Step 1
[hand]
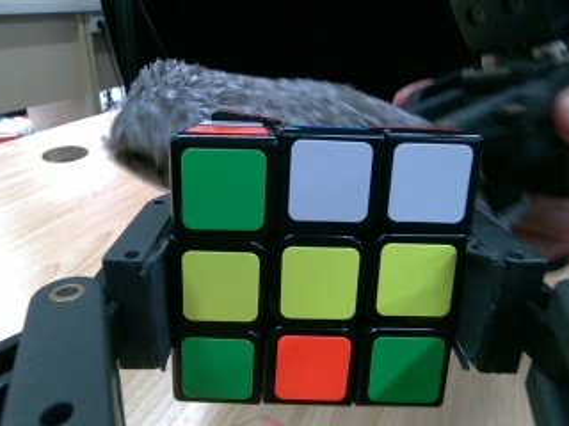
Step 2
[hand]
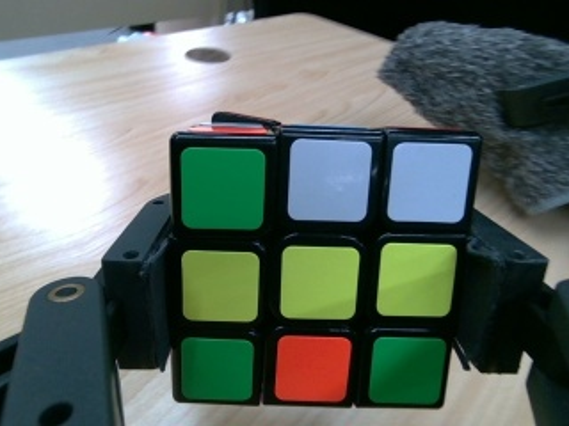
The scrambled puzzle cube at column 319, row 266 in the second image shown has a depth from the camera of eighty-three millimetres.
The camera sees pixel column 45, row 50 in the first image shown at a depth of one thousand four hundred sixty-one millimetres.
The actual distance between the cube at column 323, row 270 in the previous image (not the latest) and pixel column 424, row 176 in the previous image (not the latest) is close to twenty-nine millimetres.
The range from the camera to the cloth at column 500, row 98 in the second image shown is two hundred thirty-two millimetres.
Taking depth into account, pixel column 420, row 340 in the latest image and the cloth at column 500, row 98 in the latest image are two hundred millimetres apart.
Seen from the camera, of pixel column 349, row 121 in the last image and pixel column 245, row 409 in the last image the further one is pixel column 349, row 121 in the last image.
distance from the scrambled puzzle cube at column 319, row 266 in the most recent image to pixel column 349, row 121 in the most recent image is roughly two hundred sixty-seven millimetres
